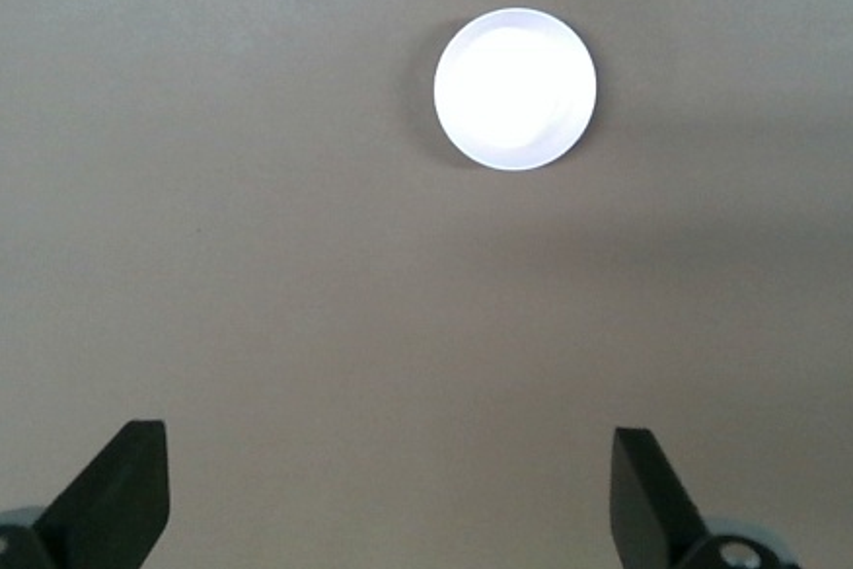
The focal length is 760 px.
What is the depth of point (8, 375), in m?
0.653
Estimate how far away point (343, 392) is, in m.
0.647
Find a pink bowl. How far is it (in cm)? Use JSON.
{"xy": [513, 86], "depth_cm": 59.9}
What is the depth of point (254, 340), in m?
0.642
